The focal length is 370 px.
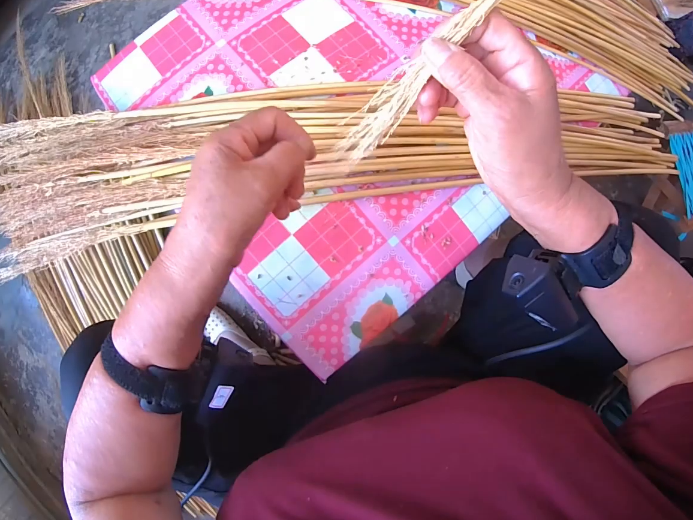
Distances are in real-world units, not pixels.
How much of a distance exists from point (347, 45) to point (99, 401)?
1.335ft

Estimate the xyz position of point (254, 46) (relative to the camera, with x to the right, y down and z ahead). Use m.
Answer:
(-0.106, -0.234, 0.350)

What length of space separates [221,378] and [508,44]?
28.3 cm

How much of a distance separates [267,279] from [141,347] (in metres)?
0.182

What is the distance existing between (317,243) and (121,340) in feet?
0.722

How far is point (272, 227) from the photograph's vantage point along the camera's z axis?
1.210 ft

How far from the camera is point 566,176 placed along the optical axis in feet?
0.606

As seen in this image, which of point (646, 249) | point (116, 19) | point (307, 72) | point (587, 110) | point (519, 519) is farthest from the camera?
point (116, 19)

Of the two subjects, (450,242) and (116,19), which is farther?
(116,19)

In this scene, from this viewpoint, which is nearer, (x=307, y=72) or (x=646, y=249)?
(x=646, y=249)

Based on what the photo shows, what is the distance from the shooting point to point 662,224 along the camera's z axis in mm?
267

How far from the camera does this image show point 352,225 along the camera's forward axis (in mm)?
377

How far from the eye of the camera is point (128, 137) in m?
0.320

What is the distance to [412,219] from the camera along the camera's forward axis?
0.383m

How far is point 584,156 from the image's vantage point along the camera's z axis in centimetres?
40.2

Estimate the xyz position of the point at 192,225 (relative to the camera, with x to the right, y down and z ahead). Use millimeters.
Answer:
(-87, -19, 194)

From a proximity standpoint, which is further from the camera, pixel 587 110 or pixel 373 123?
pixel 587 110

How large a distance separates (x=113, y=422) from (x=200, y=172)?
17.5 cm

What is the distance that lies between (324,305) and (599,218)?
27.1cm

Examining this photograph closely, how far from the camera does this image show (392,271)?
0.384 m

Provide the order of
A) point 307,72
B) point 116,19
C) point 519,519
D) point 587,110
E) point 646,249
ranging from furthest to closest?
point 116,19
point 587,110
point 307,72
point 646,249
point 519,519

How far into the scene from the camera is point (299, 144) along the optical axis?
0.759ft

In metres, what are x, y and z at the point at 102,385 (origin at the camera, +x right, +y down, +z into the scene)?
(-0.163, 0.083, 0.195)
